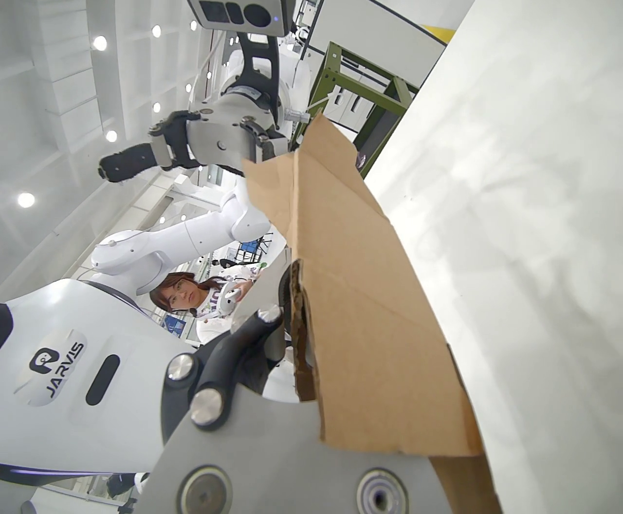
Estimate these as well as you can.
the surface at x=406, y=173 vs the surface at x=466, y=160, which is further away

surface at x=406, y=173

Answer this for the image: the surface at x=164, y=191 closer to the camera than the surface at x=559, y=267?

No

farther from camera: the surface at x=531, y=270 than the surface at x=360, y=44?

No

What's the 3D distance the surface at x=360, y=44 to the surface at x=164, y=191 in centimetres? No need to be exact. Number only.

558

depth from camera for the surface at x=484, y=173
(in centimetres) No need to be exact. Number only.

27

